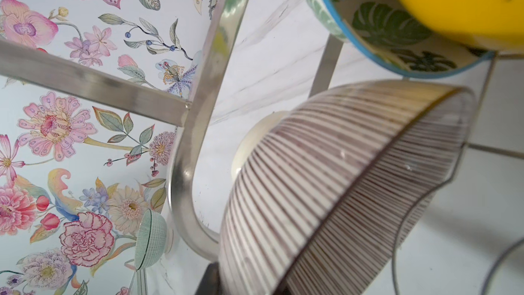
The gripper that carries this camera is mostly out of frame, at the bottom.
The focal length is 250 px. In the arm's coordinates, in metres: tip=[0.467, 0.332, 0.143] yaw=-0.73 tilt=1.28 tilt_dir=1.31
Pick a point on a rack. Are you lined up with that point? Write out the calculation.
Rack: pixel (197, 136)
Going straight down, the gripper lands at: (413, 283)
Error right in the image: about -0.012 m
Error up in the image: about 0.059 m
Image right, in the arm's axes = (cos(yaw), sin(yaw)) = (cos(-0.73), sin(-0.73)) = (0.745, -0.667)
Image up, in the arm's axes = (-sin(yaw), cos(yaw)) = (0.667, 0.745)
Move = error right * image right + error up * image up = -0.012 * (0.745, -0.667) + 0.059 * (0.667, 0.745) = (0.030, 0.052) m
Goal = tip + move = (0.467, 0.332) + (0.030, 0.052) = (0.497, 0.384) m
Length of the move = sqrt(0.030^2 + 0.052^2) = 0.060 m
Lined up (within 0.02 m)? 0.060 >= 0.02, so no
